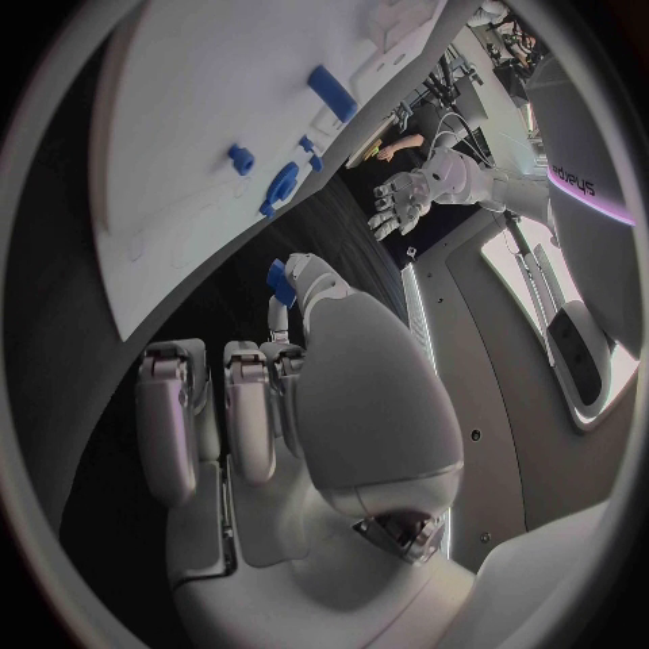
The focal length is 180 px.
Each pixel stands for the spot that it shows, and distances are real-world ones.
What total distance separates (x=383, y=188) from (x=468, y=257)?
8.417 ft

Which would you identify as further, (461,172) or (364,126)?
(364,126)

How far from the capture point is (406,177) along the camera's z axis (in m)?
0.325

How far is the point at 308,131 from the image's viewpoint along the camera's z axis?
191 millimetres

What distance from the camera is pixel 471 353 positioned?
1449 mm

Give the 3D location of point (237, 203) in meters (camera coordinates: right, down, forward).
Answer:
(-0.096, -0.113, 0.185)

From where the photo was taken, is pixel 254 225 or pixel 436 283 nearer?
pixel 254 225

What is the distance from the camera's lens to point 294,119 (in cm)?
12.6

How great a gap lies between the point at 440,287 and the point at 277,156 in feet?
8.965

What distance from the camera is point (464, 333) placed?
161.5 cm

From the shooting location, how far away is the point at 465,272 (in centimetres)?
191.5

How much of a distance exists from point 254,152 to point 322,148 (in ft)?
0.769

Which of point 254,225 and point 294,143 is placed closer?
point 294,143

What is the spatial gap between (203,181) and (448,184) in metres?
0.435

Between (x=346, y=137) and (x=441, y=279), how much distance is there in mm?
2569

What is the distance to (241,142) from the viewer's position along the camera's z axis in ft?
0.295

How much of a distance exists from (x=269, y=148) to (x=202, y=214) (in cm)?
7.7

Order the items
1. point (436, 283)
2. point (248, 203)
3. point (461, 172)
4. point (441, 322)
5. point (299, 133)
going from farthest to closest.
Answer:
point (436, 283) → point (441, 322) → point (461, 172) → point (248, 203) → point (299, 133)

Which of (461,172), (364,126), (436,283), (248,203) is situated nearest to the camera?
(248,203)

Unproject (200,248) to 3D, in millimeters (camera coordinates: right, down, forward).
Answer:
(-133, -68, 174)

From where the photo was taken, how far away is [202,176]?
0.265 ft

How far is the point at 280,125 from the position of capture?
4.48 inches

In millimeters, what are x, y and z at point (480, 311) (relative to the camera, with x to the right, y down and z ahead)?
(1752, -105, 1521)
